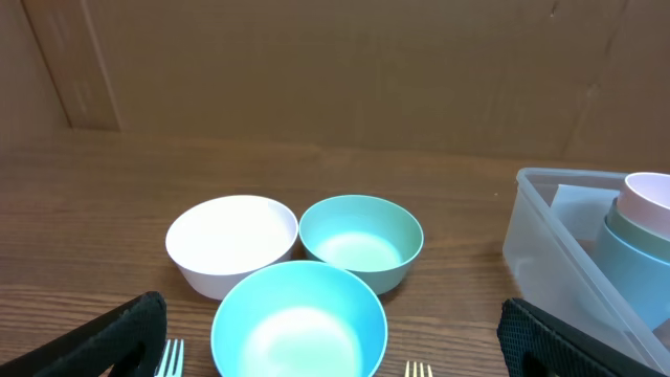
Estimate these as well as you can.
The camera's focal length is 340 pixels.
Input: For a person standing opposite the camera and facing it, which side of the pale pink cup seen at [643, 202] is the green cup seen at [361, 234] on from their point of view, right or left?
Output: Right.
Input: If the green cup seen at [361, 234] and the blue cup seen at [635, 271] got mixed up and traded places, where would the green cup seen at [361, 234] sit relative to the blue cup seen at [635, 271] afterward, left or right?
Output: Right.
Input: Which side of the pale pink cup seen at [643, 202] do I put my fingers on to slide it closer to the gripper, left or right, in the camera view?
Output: Right.
